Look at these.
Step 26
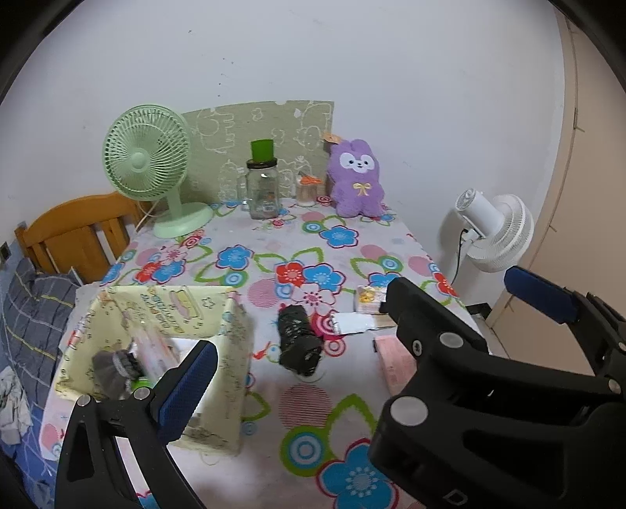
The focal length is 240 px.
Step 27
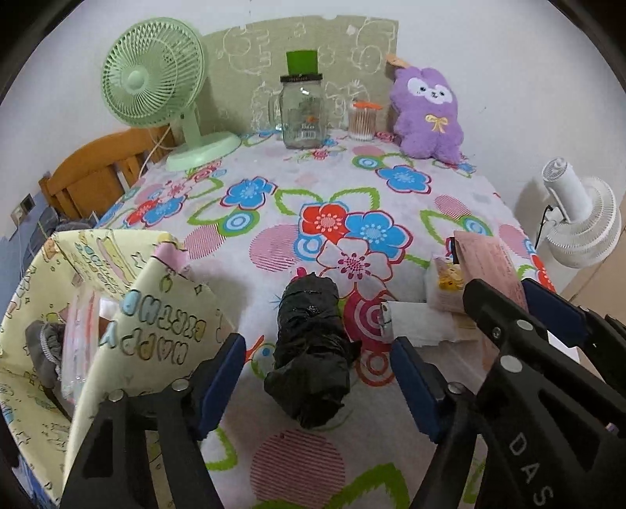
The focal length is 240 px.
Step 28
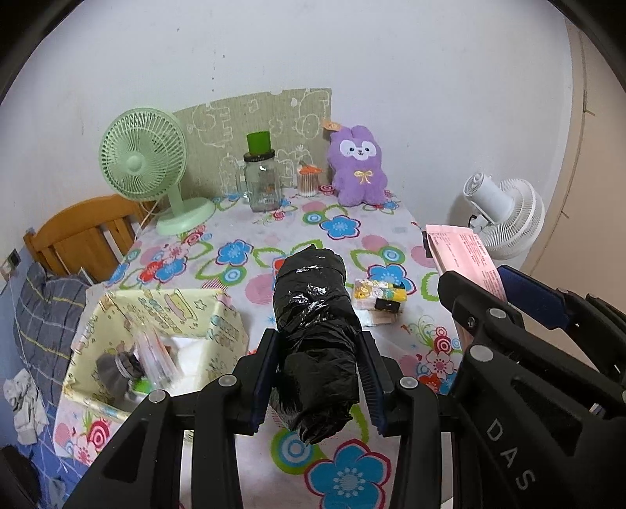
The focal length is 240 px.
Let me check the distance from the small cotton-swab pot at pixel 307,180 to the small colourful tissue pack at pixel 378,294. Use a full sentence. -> Measured in 3D, the distance from the small cotton-swab pot at pixel 307,180 to the small colourful tissue pack at pixel 378,294 is 39.1 cm.
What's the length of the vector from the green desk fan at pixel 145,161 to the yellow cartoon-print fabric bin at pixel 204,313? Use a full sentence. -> The estimated distance from the yellow cartoon-print fabric bin at pixel 204,313 to the green desk fan at pixel 145,161 is 34.7 cm.
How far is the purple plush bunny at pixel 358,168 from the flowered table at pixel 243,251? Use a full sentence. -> The actual distance between the purple plush bunny at pixel 358,168 and the flowered table at pixel 243,251 is close to 32.3 cm.
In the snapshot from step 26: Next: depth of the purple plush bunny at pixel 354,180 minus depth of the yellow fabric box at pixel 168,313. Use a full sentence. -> Along the viewing axis, the purple plush bunny at pixel 354,180 lies beyond the yellow fabric box at pixel 168,313 by 30.1 cm.
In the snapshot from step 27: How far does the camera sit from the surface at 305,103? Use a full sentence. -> The picture puts the surface at 305,103 at a depth of 32.8 cm.
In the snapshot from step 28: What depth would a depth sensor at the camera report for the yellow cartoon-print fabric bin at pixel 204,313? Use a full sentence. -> Relative to the camera, the yellow cartoon-print fabric bin at pixel 204,313 sits at a depth of 25.2 cm.
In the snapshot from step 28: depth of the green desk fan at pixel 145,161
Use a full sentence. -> Seen from the camera, the green desk fan at pixel 145,161 lies at a depth of 34.4 cm.
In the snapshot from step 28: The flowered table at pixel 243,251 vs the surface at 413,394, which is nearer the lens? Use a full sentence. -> Weighing the flowered table at pixel 243,251 against the surface at 413,394 for camera distance, the nearer is the surface at 413,394.
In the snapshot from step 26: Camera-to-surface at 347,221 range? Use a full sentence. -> The distance between the lens and the surface at 347,221 is 56.7 cm.
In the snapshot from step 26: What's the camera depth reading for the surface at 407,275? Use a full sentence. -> From where the picture was taken, the surface at 407,275 is about 41.3 cm away.
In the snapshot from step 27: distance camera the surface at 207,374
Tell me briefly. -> The surface at 207,374 is at a depth of 8.0 cm.
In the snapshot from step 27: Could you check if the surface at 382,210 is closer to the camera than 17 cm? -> No
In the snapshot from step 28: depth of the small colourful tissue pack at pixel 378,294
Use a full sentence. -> The small colourful tissue pack at pixel 378,294 lies at roughly 30.8 cm from the camera.
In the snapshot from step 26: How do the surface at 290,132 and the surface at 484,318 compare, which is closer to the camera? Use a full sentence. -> Of the two, the surface at 290,132 and the surface at 484,318, the one nearest the camera is the surface at 290,132.
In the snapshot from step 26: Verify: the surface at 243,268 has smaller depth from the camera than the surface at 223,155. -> Yes
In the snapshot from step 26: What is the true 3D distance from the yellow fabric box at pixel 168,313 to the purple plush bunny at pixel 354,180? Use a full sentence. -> The segment joining the yellow fabric box at pixel 168,313 and the purple plush bunny at pixel 354,180 has a length of 49.0 cm.
